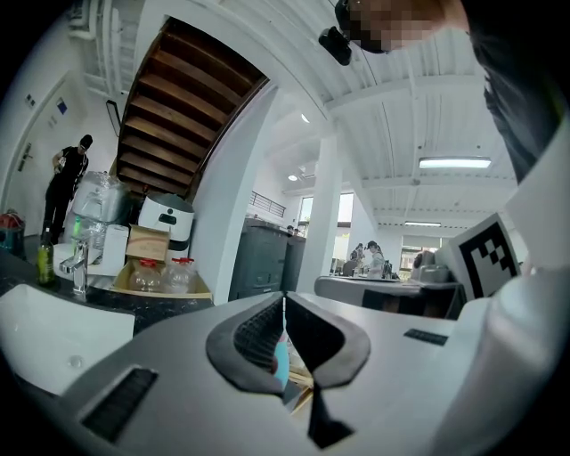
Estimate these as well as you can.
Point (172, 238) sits 3 ft from the camera.
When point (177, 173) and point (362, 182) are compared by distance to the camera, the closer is point (177, 173).
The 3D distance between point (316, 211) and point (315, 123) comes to 4 ft.
